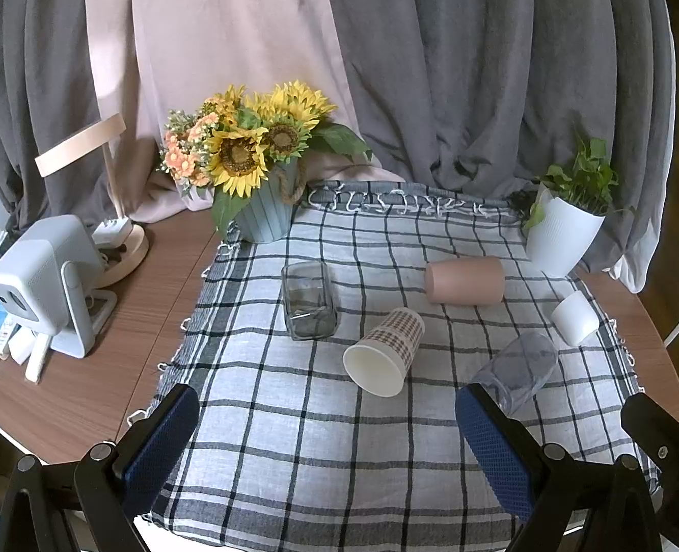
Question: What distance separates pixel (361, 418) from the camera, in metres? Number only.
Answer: 0.314

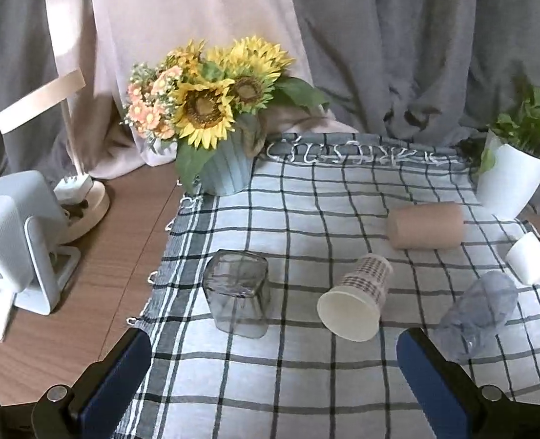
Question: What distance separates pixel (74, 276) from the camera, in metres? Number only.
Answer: 0.417

